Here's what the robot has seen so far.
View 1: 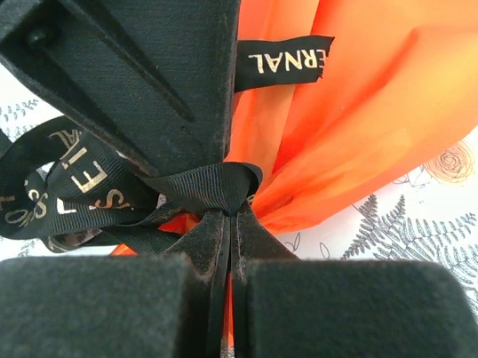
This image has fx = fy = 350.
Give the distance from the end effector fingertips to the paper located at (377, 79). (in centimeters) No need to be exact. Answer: 11 centimetres, roughly.
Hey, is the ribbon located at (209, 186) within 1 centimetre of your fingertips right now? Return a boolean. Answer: False
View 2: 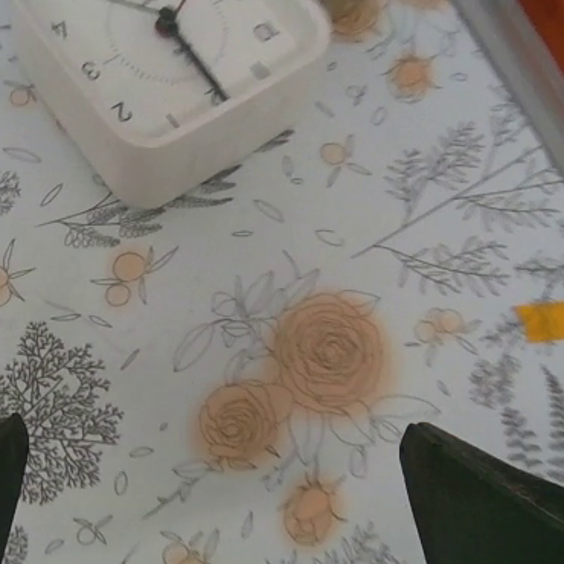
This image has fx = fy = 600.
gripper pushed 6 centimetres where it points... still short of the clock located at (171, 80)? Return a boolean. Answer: True
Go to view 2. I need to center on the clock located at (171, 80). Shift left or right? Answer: Left.
